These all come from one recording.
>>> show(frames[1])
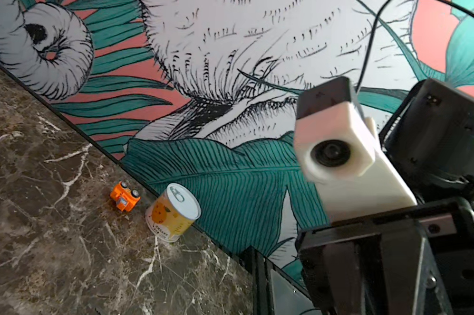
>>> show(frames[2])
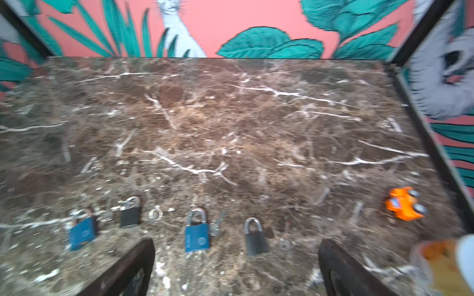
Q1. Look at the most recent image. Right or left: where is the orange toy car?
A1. right

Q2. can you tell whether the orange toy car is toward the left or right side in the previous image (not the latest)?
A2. left

